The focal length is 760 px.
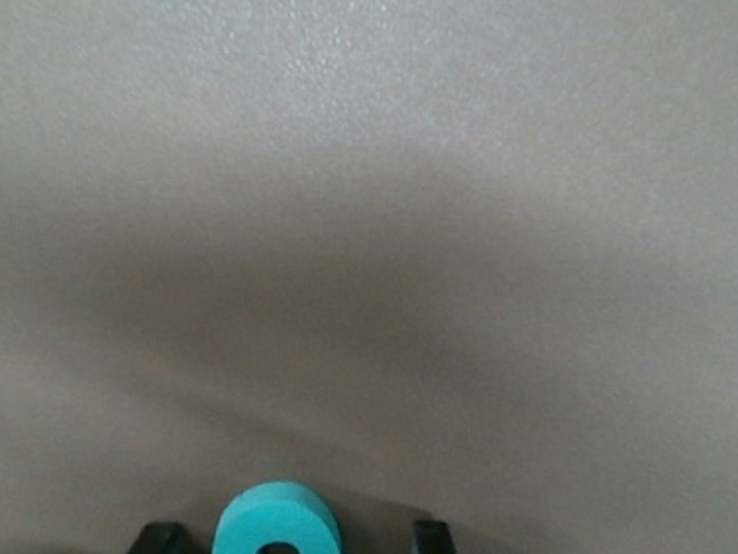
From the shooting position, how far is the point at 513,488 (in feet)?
0.515

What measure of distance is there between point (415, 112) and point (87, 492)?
0.099 m

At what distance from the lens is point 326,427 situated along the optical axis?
15.2cm

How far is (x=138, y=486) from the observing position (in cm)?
15.1

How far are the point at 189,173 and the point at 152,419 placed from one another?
49mm

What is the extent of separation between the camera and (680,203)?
14.8cm

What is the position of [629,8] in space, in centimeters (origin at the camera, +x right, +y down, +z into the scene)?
(4.7, -4.9, 14.0)

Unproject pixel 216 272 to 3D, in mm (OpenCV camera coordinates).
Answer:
(-29, -1, 144)

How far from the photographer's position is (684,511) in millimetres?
161

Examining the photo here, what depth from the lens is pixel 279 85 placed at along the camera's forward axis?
5.44 inches

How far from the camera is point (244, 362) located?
0.148m

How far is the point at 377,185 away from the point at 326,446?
5.3 centimetres

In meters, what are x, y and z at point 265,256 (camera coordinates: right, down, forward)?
(-0.020, -0.004, 0.144)

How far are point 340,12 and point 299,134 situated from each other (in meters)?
0.023

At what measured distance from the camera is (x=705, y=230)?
0.149 meters

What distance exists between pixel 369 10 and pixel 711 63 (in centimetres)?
6.5

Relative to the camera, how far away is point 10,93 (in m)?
0.135

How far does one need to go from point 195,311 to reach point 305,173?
0.111 ft
